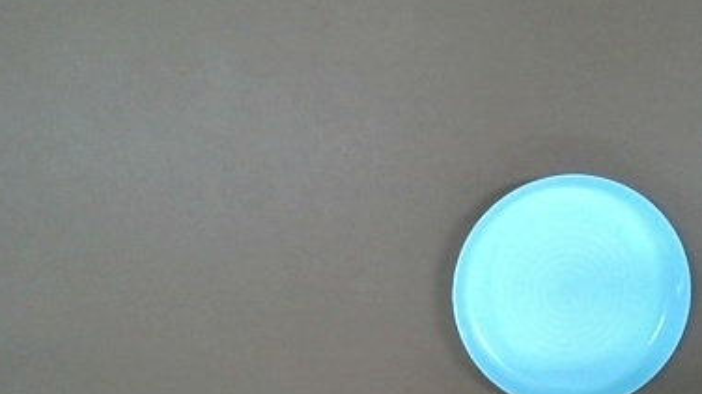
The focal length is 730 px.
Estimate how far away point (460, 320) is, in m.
0.568
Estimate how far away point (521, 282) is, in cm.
57.5
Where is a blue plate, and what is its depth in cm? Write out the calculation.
Position in the image: (572, 273)
Edges: (452, 292), (689, 292)
Size in the image = 689 - 452 = 237 px
Actual size ≈ 18.4 cm
Depth = focal length · actual size / size in the image = 730 · 18.4 / 237 = 56.7 cm
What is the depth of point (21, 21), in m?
0.564
